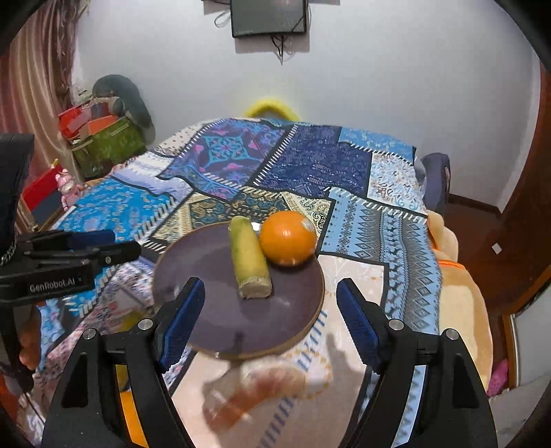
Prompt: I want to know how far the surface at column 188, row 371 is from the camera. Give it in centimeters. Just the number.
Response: 16.2

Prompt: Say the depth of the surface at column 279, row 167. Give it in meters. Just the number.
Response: 0.415

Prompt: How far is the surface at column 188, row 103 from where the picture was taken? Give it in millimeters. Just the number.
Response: 1151

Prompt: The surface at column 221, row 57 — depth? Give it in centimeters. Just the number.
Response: 92.1

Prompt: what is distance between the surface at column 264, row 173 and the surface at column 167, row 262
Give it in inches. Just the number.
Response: 10.0

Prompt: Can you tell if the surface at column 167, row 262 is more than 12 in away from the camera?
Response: no

